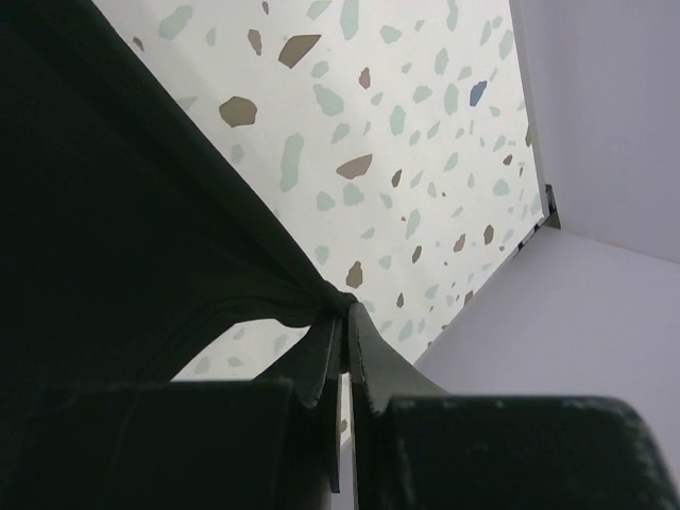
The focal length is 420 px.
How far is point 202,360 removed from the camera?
234 mm

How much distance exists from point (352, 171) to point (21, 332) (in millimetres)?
181

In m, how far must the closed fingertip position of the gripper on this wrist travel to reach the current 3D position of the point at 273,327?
0.119

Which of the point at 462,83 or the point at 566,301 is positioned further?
the point at 566,301

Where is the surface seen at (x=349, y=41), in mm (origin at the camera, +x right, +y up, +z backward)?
(0, 119, -225)

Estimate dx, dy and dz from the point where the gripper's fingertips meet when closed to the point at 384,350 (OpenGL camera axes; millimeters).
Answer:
(10, -4, 48)

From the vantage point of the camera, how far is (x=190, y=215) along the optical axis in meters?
0.183

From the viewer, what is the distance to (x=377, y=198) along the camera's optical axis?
0.903ft

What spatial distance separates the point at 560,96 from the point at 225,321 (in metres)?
0.329

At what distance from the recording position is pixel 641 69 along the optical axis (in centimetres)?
29.4

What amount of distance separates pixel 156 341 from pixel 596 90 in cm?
36.0

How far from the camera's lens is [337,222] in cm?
26.2

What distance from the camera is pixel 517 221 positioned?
391 mm

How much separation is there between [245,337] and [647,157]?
13.54 inches

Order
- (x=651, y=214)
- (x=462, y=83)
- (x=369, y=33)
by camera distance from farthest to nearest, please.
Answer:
(x=651, y=214) > (x=462, y=83) > (x=369, y=33)

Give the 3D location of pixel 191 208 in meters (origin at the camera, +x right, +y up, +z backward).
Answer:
(-0.069, 0.023, -0.182)

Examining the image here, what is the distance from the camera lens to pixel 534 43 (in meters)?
0.321

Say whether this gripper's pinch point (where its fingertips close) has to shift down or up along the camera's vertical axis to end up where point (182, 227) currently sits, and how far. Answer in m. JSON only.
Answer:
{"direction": "up", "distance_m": 0.033}

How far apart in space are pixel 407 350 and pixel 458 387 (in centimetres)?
8.1

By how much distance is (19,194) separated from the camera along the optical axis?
5.99 inches

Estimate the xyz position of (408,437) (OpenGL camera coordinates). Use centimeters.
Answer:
(0.5, -1.4, -3.2)

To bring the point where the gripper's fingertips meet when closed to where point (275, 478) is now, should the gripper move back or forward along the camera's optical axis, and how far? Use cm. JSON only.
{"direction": "back", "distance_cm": 11.5}

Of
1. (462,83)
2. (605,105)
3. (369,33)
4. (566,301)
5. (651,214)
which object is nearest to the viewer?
(369,33)

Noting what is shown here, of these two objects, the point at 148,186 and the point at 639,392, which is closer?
the point at 148,186

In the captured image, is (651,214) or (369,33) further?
(651,214)

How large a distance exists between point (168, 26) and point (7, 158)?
0.265 feet

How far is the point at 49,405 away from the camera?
33mm
